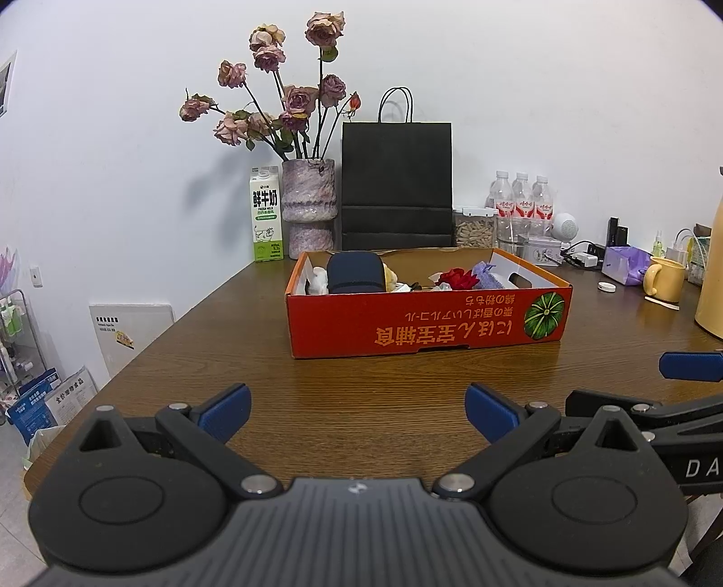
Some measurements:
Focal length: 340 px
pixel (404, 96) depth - 750 mm
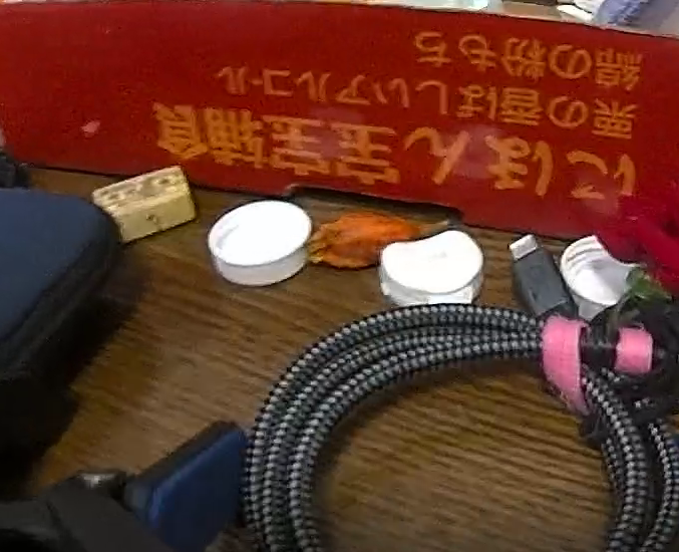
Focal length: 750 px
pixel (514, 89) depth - 188 mm
